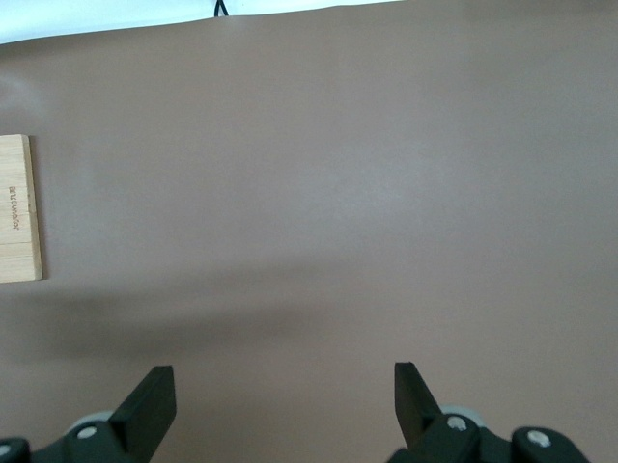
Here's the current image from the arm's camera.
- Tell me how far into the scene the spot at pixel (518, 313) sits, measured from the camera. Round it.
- The depth is 60 cm.
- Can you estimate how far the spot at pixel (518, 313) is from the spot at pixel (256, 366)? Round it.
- Roughly 43 cm.
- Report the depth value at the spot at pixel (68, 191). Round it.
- The depth is 62 cm.
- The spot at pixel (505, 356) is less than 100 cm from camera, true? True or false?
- True
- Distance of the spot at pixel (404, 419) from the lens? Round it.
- Roughly 13 cm from the viewpoint.
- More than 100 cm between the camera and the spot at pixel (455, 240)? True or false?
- False
